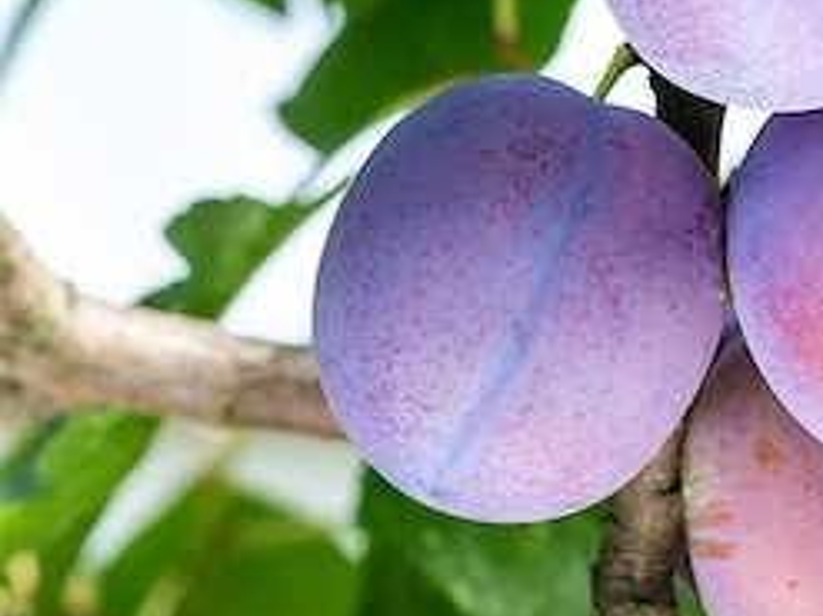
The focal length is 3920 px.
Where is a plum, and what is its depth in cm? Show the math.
Location: (518, 298)
Opposite edges: (438, 507), (594, 101)
Span in the image = √((594 − 438)² + (507 − 101)²) = 435 px
Actual span ≈ 4.6 cm
Distance = focal length × actual span / span in the image = 3920 × 4.6 / 435 = 41.5 cm
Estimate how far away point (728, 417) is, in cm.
43.9
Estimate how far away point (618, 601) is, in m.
0.45
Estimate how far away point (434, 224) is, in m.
0.41
